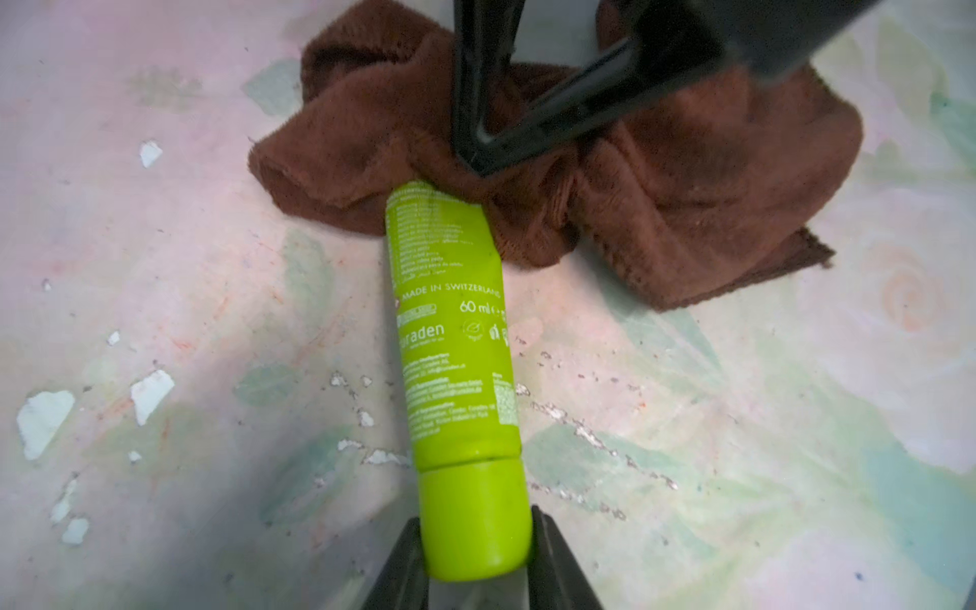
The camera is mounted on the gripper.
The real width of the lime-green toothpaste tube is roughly 2.9 centimeters.
